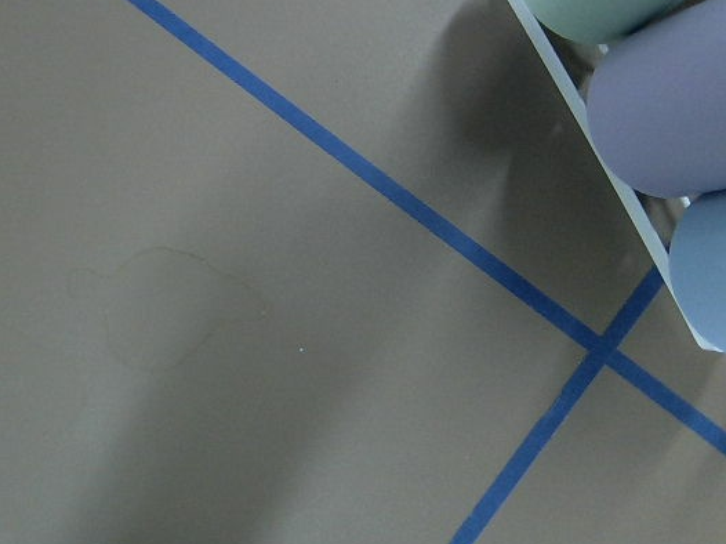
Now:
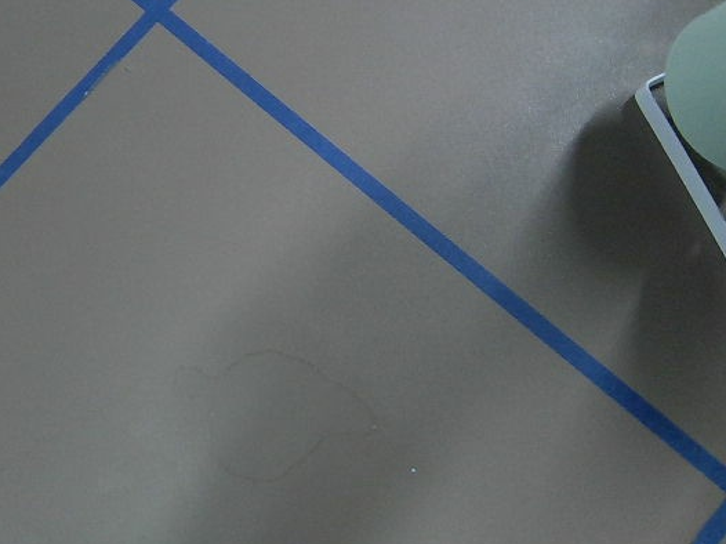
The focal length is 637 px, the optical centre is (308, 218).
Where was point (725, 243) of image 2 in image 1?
[582, 121]
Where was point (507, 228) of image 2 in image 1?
[384, 118]
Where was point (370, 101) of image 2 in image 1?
[249, 0]
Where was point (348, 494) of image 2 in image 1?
[241, 377]
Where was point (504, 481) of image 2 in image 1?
[386, 354]
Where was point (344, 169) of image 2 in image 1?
[226, 68]
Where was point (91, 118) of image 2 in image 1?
out of view
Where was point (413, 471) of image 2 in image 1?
[301, 351]
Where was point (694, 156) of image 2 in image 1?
[552, 37]
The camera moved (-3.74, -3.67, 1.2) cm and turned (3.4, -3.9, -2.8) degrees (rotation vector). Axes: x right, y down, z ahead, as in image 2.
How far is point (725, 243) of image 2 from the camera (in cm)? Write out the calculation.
In image 1: (582, 121)
Lens distortion: small
With the camera's turn undone = (582, 121) rotated by (-3.4, 3.9, 2.8) degrees = (637, 172)
Disparity in x = 637 − 725 = -88 px
Pixels from centre = 637 − 308 = 329 px
Depth = (focal length × move right − pixels from centre × move ahead) / disparity = (637 × (-3.74) − 329 × 1.2) / (-88) = (-2382.38 − 394.8) / (-88) = -2777.18 / (-88) = 31.6 cm
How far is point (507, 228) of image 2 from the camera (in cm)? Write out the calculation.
In image 1: (384, 118)
Lens distortion: small
With the camera's turn undone = (384, 118) rotated by (-3.4, 3.9, 2.8) degrees = (432, 160)
Disparity in x = 432 − 507 = -75 px
Pixels from centre = 432 − 308 = 124 px
Depth = (focal length × move right − pixels from centre × move ahead) / disparity = (637 × (-3.74) − 124 × 1.2) / (-75) = (-2382.38 − 148.8) / (-75) = -2531.18 / (-75) = 33.7 cm
